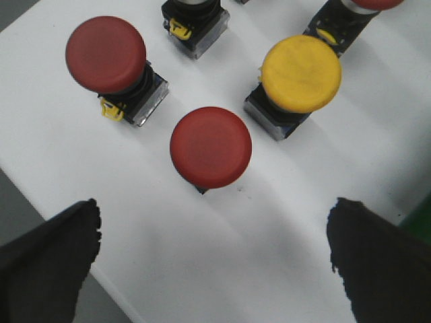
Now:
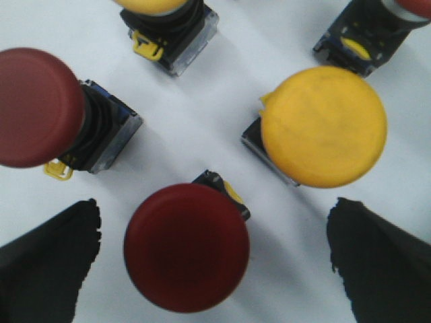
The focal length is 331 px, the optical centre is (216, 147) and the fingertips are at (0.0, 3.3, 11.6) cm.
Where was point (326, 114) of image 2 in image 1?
[303, 63]
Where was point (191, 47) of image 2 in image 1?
[208, 36]
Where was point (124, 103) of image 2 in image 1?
[157, 74]
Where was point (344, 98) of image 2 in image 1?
[314, 54]
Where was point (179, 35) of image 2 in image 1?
[203, 22]
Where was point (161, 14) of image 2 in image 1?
[194, 3]
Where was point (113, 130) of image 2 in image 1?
[151, 90]
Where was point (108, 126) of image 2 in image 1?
[150, 85]
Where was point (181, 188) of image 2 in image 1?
[209, 108]
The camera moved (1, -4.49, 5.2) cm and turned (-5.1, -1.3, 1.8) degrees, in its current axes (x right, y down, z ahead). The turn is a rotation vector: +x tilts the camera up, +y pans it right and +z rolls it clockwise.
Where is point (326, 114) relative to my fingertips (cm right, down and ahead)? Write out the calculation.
In image 1: (303, 63)
Lens distortion: small
With the camera's turn undone = (303, 63) rotated by (5.1, 1.3, -1.8) degrees = (310, 27)
Parallax in y = 27 - 114 = -87 px
Pixels from centre = 27 - 147 = -120 px
Depth = (focal length × move down - pixels from centre × move ahead) / parallax = (331 × (-4.49) - (-120) × 5.2) / (-87) = (-1486.19 - (-624)) / (-87) = -862.19 / (-87) = 9.9 cm
Right of the camera = (x - centre x) × depth / focal length = (326 - 216) × 9.9 / 331 = 3.3 cm
Down from the camera = (y - centre y) × depth / focal length = (114 - 147) × 9.9 / 331 = -1.0 cm
From the fingertips = (right, down, depth) - fingertips = (3.3, -1.0, 9.9) - (0.0, 3.3, 11.6) = (3.3, -4.3, -1.7) cm
If I closed now, would that point be between the fingertips? no
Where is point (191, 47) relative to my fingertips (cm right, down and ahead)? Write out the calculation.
In image 1: (208, 36)
Lens distortion: small
With the camera's turn undone = (208, 36) rotated by (5.1, 1.3, -1.8) degrees = (211, 2)
Parallax in y = 2 - 47 = -45 px
Pixels from centre = 2 - 147 = -145 px
Depth = (focal length × move down - pixels from centre × move ahead) / parallax = (331 × (-4.49) - (-145) × 5.2) / (-45) = (-1486.19 - (-754)) / (-45) = -732.19 / (-45) = 16.3 cm
Right of the camera = (x - centre x) × depth / focal length = (191 - 216) × 16.3 / 331 = -1.2 cm
Down from the camera = (y - centre y) × depth / focal length = (47 - 147) × 16.3 / 331 = -4.9 cm
From the fingertips = (right, down, depth) - fingertips = (-1.2, -4.9, 16.3) - (0.0, 3.3, 11.6) = (-1.2, -8.2, 4.7) cm
If I closed now, would that point be between the fingertips? no
